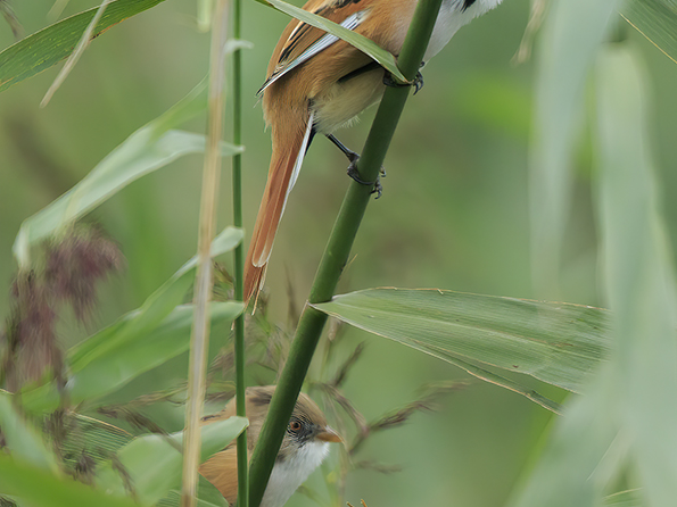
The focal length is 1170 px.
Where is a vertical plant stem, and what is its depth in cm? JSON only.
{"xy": [237, 251], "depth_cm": 43.3}
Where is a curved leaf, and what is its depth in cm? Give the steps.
Location: (118, 172)
Endpoints: (14, 249), (205, 106)
Apparent size = √((205 − 14)² + (249 − 106)²) = 239 px
True size ≈ 7.8 cm
Depth = focal length × true size / apparent size = 1170 × 7.8 / 239 = 38.2 cm
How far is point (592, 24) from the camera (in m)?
0.341
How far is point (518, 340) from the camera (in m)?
0.464
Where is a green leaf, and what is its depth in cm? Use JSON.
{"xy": [642, 307], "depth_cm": 33.7}
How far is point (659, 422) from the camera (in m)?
0.328
